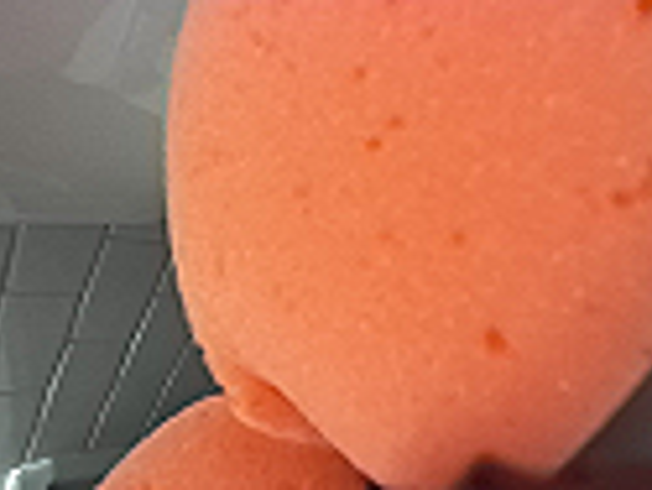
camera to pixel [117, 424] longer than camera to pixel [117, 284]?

Yep

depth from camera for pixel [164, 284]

Approx. 60.9cm

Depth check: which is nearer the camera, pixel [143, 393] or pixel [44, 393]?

Pixel [44, 393]

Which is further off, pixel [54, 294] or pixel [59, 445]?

Pixel [59, 445]

